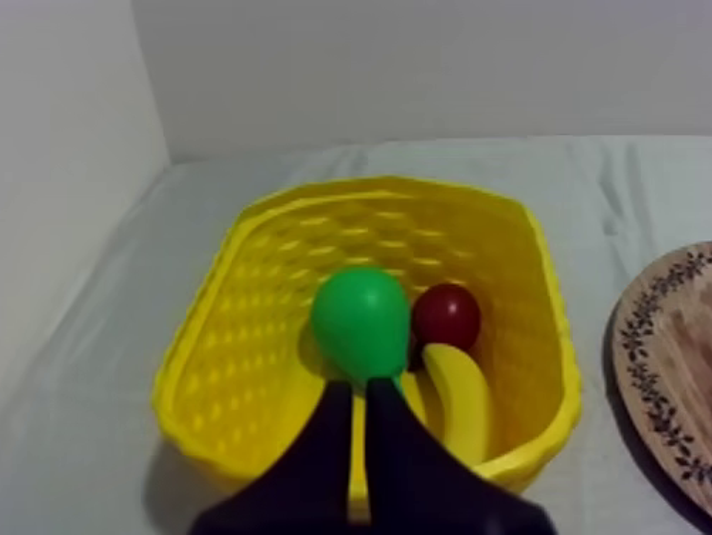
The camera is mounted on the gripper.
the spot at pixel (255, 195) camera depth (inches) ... 25.2
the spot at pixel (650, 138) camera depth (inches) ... 24.7
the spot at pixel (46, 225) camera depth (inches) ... 19.3
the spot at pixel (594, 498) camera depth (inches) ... 10.7
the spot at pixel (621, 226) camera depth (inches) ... 18.9
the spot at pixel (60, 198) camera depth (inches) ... 20.2
